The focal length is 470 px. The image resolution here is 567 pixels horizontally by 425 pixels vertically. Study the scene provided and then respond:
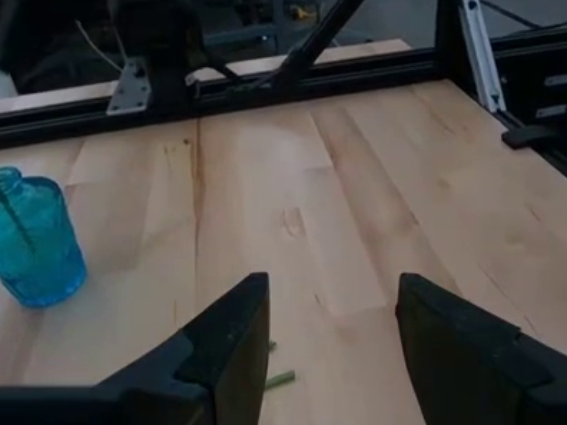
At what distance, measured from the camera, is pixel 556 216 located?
0.364 m

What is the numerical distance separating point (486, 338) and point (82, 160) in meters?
0.539

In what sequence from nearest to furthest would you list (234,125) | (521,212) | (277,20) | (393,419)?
1. (393,419)
2. (521,212)
3. (234,125)
4. (277,20)

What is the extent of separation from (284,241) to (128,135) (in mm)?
296

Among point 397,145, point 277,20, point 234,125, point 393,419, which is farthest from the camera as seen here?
point 277,20

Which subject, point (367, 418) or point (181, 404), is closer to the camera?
point (181, 404)

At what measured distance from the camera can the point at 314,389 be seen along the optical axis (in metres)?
0.270

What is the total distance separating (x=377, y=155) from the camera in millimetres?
471

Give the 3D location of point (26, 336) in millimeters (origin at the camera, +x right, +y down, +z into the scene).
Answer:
(-182, 88, 331)

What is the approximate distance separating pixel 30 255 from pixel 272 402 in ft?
0.637

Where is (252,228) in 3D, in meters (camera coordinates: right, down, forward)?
(-0.026, 0.014, 0.400)

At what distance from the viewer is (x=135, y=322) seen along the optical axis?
0.329 m

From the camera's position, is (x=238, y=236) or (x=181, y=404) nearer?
(x=181, y=404)

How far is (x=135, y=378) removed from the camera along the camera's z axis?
62 millimetres

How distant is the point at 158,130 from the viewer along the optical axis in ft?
1.892

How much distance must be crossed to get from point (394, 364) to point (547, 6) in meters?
3.781

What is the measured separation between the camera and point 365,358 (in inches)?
11.13

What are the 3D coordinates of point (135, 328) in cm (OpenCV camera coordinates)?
(-10.3, 8.1, 32.6)

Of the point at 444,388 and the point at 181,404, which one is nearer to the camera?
the point at 181,404

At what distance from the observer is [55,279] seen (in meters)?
0.344

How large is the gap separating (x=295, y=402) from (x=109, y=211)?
276 mm

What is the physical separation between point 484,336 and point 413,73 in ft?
1.903

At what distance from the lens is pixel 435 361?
83mm
